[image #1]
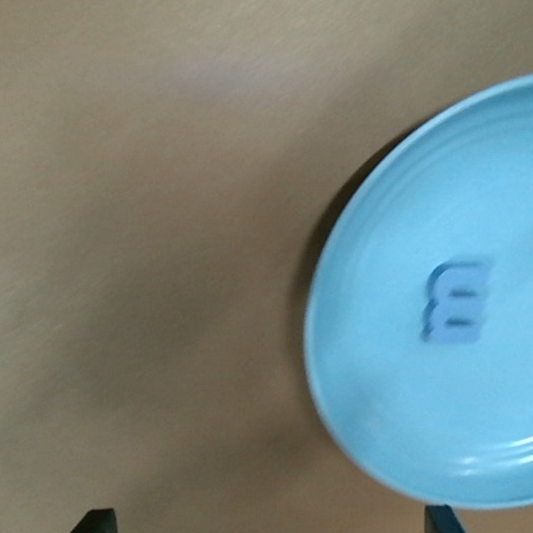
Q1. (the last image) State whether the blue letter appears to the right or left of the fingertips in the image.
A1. right

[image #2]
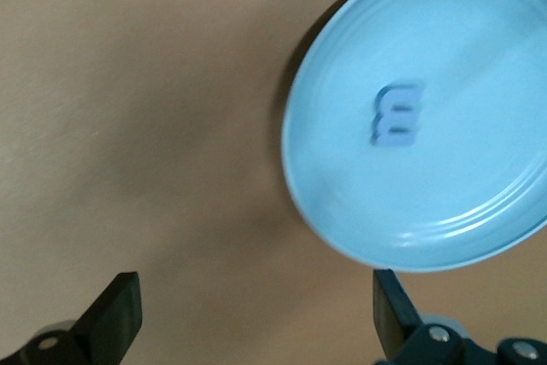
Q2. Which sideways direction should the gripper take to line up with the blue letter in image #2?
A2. right

